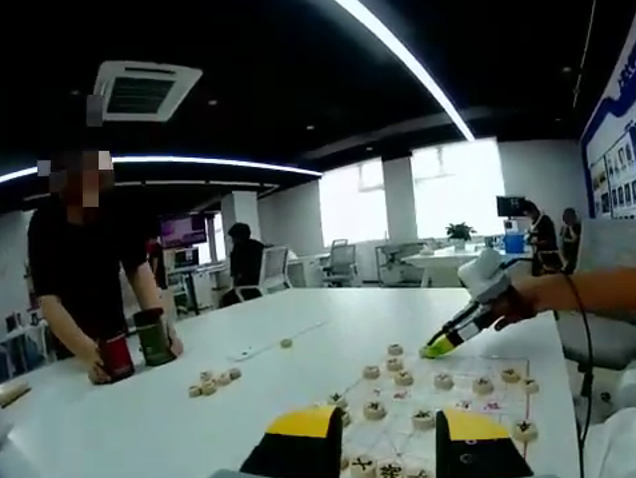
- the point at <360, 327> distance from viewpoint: 0.6 metres
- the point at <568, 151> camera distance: 3.1 metres
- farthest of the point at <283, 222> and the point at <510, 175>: the point at <283, 222>
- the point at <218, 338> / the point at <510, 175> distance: 4.8 metres
